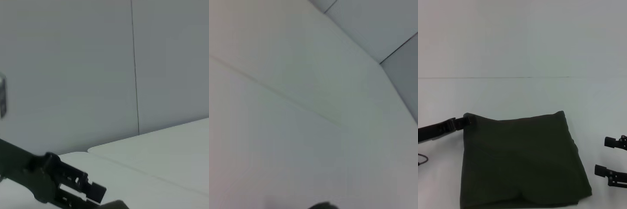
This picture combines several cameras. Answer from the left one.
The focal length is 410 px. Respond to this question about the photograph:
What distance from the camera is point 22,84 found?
2.945ft

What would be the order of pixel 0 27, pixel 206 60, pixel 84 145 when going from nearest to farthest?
pixel 0 27 → pixel 84 145 → pixel 206 60

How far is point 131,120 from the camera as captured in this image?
107.6 centimetres

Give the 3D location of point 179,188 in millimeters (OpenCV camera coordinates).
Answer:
(124, 139, 695)

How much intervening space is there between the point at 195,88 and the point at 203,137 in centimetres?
20.9

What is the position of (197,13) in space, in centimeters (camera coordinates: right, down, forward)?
(24.4, -24.0, 114.6)

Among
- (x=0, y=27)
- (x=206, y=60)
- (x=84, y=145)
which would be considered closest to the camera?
(x=0, y=27)

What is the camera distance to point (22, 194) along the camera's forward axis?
713 millimetres

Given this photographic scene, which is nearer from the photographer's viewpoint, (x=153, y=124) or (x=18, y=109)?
(x=18, y=109)

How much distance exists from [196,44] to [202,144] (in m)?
0.331

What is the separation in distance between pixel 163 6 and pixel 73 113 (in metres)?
0.364

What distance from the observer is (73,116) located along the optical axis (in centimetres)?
98.0

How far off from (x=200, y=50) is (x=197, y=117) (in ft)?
0.608

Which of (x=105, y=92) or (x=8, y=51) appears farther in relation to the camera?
(x=105, y=92)

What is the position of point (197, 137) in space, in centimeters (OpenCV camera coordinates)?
(22.1, 7.9, 101.7)

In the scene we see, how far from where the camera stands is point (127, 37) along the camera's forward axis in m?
1.037

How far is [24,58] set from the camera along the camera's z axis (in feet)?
2.934

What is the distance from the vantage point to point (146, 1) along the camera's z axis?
1053 millimetres

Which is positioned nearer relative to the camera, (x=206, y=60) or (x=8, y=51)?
(x=8, y=51)

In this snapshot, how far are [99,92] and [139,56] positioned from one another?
5.71 inches

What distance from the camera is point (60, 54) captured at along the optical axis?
3.092 ft

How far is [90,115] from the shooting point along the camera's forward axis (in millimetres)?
1006

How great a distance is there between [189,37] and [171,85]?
0.137 meters
